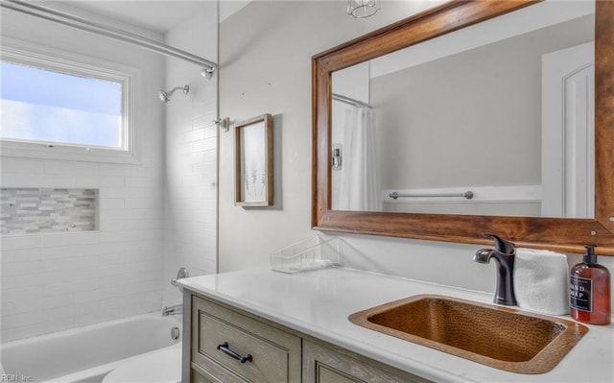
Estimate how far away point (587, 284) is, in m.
0.897
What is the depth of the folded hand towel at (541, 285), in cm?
99.4
